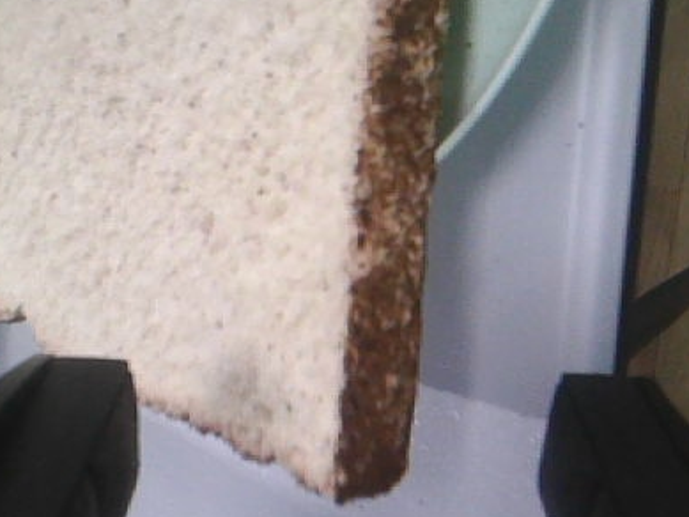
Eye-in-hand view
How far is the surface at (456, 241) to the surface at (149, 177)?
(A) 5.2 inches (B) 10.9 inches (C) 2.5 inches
C
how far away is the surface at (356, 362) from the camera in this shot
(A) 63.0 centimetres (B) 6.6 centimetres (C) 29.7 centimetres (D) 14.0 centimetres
D
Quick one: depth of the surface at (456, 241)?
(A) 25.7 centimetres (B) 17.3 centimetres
B
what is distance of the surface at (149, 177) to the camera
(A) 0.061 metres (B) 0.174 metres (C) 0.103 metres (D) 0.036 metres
B
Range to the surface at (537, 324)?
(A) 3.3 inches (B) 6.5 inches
B
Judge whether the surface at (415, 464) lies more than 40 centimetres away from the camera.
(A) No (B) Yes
A
